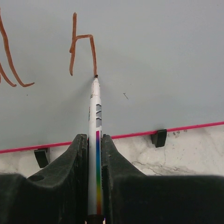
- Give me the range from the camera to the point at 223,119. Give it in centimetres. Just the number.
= 28.9
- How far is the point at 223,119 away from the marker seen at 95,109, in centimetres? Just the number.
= 21.3
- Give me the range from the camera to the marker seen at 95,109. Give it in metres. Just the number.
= 0.160
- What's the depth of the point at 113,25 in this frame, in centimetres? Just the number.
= 17.6
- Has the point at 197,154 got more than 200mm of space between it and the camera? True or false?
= True.
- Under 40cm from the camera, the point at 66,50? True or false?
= True.
